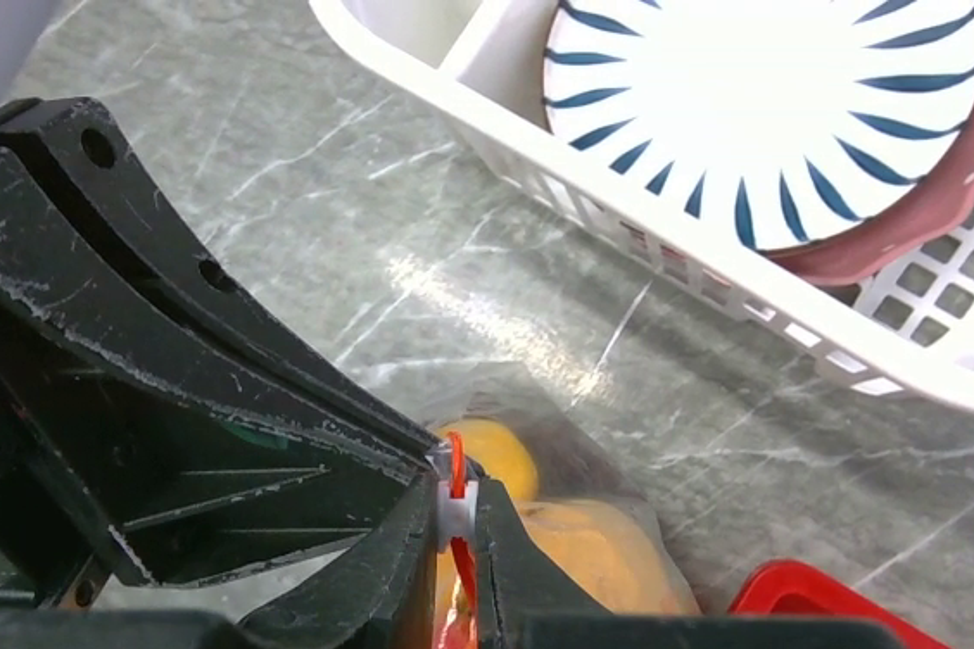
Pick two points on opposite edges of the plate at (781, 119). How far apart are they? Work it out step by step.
True span ≈ 18.6 cm
Edges: (550, 125), (962, 125)
Apparent span = 962 − 550 = 412 px
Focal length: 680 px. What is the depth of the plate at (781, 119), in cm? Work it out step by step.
Depth = focal length × true span ÷ apparent span = 680 × 18.6 ÷ 412 = 30.7 cm
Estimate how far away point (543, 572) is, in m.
0.091
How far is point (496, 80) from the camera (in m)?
0.347
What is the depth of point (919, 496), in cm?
35.8
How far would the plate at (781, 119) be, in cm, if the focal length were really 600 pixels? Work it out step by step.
Depth = focal length × true span ÷ apparent span = 600 × 18.6 ÷ 412 = 27.1 cm
